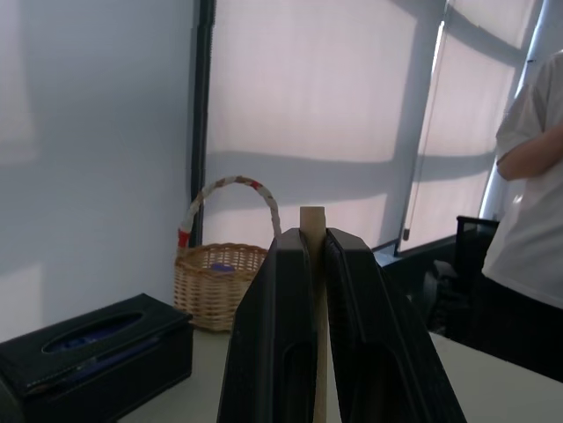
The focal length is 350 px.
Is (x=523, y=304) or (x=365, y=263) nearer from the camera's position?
(x=365, y=263)

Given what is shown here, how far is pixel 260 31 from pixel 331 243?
0.909 metres

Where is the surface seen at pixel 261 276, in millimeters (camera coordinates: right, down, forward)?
(-4, 13, 71)

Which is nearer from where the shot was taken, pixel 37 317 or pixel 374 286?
pixel 374 286

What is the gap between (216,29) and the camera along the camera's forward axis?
778 millimetres

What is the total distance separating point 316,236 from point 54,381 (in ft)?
1.227

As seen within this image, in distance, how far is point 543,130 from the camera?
0.867 meters

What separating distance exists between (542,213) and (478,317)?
0.315 m

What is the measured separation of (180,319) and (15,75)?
0.463 m

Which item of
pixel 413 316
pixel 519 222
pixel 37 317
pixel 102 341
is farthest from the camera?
pixel 519 222

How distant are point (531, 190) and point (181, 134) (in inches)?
34.44

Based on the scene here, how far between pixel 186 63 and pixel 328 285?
779 millimetres

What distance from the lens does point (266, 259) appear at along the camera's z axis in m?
0.075

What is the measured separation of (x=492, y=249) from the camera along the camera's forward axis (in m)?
0.916

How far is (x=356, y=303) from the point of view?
2.53 inches

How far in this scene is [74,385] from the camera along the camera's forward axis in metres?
0.354

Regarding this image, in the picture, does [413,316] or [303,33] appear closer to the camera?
[413,316]

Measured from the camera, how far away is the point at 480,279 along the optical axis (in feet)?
3.054

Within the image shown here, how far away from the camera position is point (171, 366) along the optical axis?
1.492 ft

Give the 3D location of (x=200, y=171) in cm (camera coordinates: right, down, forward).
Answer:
(-19.3, -10.2, 82.8)

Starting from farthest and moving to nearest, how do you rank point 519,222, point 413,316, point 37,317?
point 519,222 > point 37,317 > point 413,316

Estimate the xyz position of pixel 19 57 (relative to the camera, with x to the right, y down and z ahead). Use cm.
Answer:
(-41.1, -24.7, 53.9)

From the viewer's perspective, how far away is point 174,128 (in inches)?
30.37
